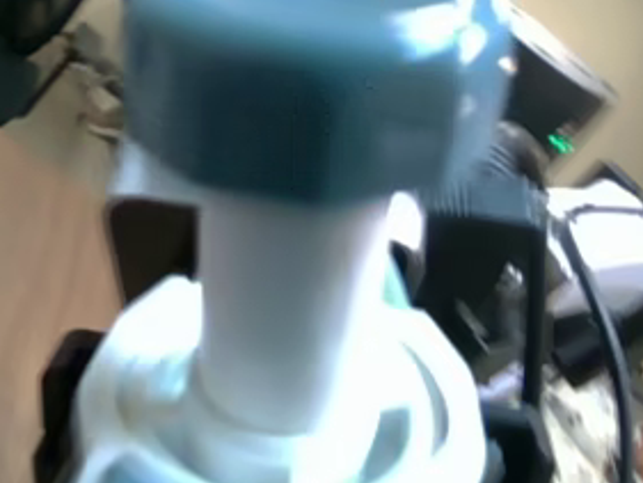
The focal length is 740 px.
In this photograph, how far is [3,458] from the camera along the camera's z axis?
0.56 m

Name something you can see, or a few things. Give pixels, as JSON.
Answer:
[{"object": "plunger", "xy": [303, 33]}]

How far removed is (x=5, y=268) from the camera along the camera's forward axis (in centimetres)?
71.2

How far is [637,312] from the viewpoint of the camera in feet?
1.39

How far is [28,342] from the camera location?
0.67 meters

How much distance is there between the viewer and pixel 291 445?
0.227 ft

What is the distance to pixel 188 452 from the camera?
7.1 centimetres
